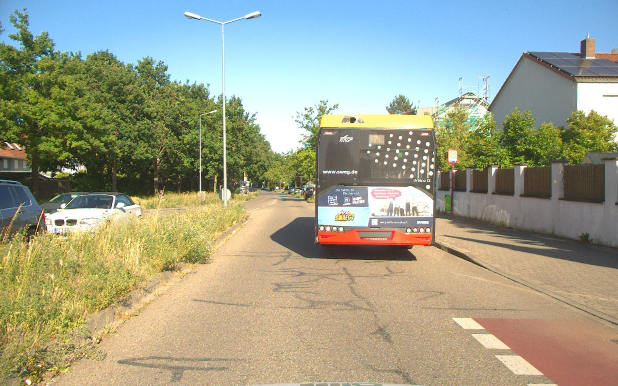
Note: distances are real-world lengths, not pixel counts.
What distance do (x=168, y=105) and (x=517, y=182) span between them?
4804 cm

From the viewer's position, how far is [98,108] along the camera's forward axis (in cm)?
3929

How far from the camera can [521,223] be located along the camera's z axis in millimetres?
17469

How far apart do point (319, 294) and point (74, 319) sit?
11.6 feet

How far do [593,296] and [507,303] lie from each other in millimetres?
1495

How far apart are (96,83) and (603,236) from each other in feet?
152

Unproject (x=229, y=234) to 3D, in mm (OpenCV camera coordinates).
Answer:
(-2654, 1340, 16359)

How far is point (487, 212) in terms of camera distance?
20706 millimetres

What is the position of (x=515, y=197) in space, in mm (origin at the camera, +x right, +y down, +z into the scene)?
(6996, 253, 18026)

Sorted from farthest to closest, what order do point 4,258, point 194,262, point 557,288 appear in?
point 194,262
point 557,288
point 4,258

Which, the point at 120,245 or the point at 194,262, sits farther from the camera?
the point at 194,262

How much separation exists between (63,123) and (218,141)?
17.7 m

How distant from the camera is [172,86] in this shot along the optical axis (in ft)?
209

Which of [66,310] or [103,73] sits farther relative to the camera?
[103,73]

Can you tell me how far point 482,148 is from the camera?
20626 mm

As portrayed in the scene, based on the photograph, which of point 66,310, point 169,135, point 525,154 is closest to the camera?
point 66,310

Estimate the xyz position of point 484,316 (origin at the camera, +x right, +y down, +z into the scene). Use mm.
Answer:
(2099, 1487, 6399)

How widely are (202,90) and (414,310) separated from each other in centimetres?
6793

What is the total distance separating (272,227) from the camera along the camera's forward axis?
20.1m

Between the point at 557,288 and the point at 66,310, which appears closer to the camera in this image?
the point at 66,310

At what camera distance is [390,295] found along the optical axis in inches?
299

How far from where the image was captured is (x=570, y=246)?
41.2ft

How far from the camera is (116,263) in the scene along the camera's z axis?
23.2 ft
